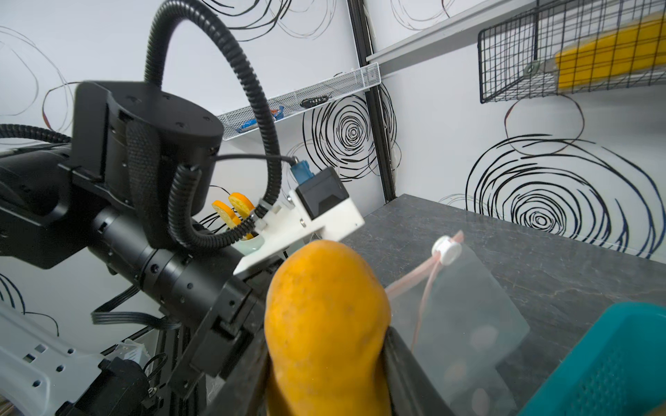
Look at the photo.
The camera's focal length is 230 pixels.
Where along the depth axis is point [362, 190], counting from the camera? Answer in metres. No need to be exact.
0.81 m
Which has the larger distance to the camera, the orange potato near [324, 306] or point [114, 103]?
Point [114, 103]
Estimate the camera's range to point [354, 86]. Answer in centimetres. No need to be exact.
63 cm
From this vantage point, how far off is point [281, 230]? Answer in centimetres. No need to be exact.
17 cm
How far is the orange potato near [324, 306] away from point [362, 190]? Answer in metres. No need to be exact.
0.75 m
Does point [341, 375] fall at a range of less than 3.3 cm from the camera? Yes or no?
No
